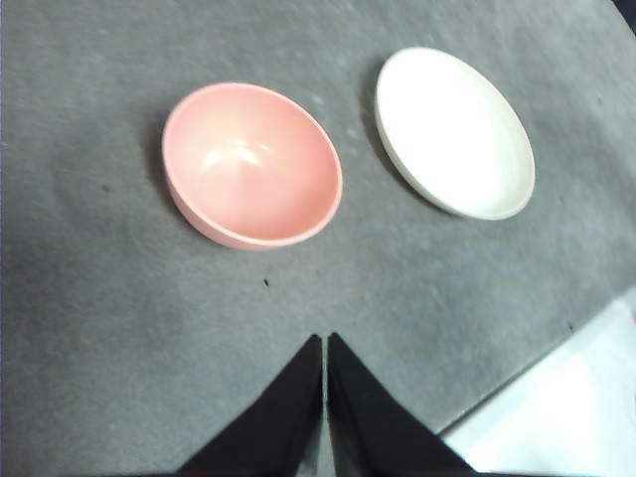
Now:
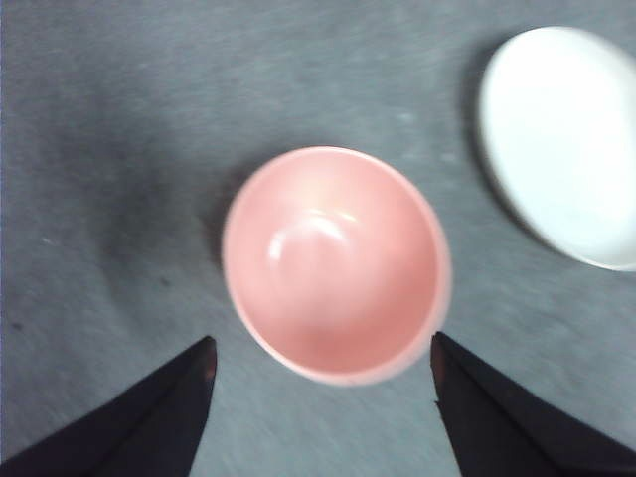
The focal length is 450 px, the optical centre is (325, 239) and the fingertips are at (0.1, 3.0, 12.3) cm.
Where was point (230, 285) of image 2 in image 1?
[167, 169]
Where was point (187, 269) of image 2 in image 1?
[126, 182]
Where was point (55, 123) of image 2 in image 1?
[23, 61]
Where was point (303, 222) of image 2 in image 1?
[227, 149]
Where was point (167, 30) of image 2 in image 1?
[126, 10]
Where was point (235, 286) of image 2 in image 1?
[169, 168]
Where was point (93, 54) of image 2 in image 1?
[61, 17]
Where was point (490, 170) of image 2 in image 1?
[380, 140]
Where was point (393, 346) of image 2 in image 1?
[296, 233]
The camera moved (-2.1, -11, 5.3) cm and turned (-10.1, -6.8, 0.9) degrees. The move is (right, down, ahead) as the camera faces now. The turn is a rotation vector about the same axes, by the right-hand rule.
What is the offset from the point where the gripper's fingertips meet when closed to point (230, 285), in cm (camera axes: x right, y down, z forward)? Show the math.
Same point in image 1: (167, 169)
Lens distortion: small
Without the rotation = (167, 169) rotated by (10.1, 6.8, -0.9) degrees = (218, 91)
Shift in y = 91 - 285 = -194 px
Pixels from centre = 91 - 239 = -148 px
Depth = (focal length × move down - pixels from centre × move ahead) / shift = (450 × (-11) - (-148) × 5.3) / (-194) = (-4950 - (-784.4)) / (-194) = -4165.6 / (-194) = 21.5 cm
Right of the camera = (x - centre x) × depth / focal length = (230 - 325) × 21.5 / 450 = -4.5 cm
Down from the camera = (y - centre y) × depth / focal length = (285 - 239) × 21.5 / 450 = 2.2 cm
From the fingertips = (right, down, depth) - fingertips = (-4.5, 2.2, 21.5) - (0.1, 3.0, 12.3) = (-4.6, -0.8, 9.2) cm
Between the fingers? no
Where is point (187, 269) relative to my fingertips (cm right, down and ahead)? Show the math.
Same point in image 1: (126, 182)
Lens distortion: small
Without the rotation = (126, 182) rotated by (10.1, 6.8, -0.9) degrees = (180, 106)
Shift in y = 106 - 269 = -163 px
Pixels from centre = 106 - 239 = -133 px
Depth = (focal length × move down - pixels from centre × move ahead) / shift = (450 × (-11) - (-133) × 5.3) / (-163) = (-4950 - (-704.9)) / (-163) = -4245.1 / (-163) = 26.0 cm
Right of the camera = (x - centre x) × depth / focal length = (187 - 325) × 26.0 / 450 = -8.0 cm
Down from the camera = (y - centre y) × depth / focal length = (269 - 239) × 26.0 / 450 = 1.7 cm
From the fingertips = (right, down, depth) - fingertips = (-8.0, 1.7, 26.0) - (0.1, 3.0, 12.3) = (-8.1, -1.3, 13.7) cm
Between the fingers? no
